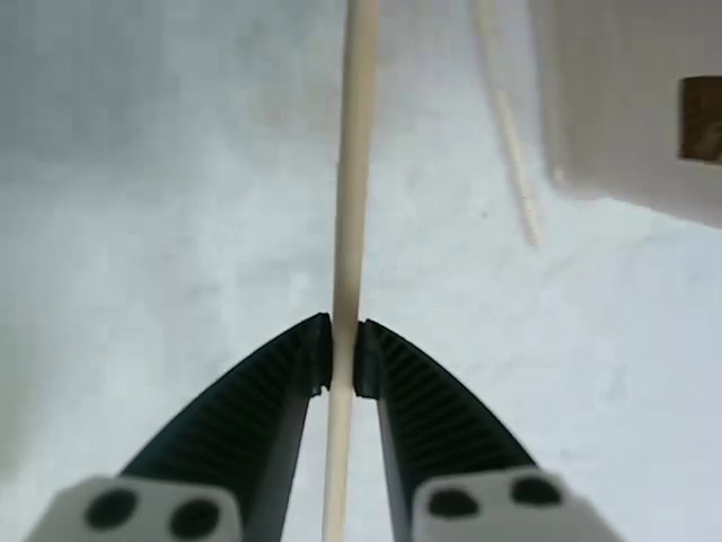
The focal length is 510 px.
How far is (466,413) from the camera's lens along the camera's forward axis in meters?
0.100

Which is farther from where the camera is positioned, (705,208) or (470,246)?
(470,246)

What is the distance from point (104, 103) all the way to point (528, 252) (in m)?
0.160

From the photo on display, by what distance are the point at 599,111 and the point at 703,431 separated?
0.205 metres

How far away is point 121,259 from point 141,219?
0.014 metres

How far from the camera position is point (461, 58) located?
0.174m

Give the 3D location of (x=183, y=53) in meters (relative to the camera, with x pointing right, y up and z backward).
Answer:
(-0.055, 0.064, -0.149)

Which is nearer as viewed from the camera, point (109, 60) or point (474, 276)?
point (109, 60)

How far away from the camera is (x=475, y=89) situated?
0.179 metres

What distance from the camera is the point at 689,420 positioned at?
27.2 cm

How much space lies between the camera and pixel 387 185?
0.182 m

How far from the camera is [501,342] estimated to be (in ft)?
0.719

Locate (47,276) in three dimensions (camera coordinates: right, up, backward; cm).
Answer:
(-10.0, -0.1, -15.7)

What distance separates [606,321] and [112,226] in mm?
205

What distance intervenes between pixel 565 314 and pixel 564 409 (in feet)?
0.164

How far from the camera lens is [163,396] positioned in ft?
0.590

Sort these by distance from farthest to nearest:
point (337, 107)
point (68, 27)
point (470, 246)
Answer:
1. point (470, 246)
2. point (337, 107)
3. point (68, 27)

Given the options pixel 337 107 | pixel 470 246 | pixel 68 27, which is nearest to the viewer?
pixel 68 27

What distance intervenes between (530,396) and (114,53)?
20.8 cm

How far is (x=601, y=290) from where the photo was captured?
227 mm

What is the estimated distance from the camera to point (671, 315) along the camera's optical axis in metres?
0.244

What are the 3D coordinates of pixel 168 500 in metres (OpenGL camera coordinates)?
(-0.029, -0.033, -0.074)
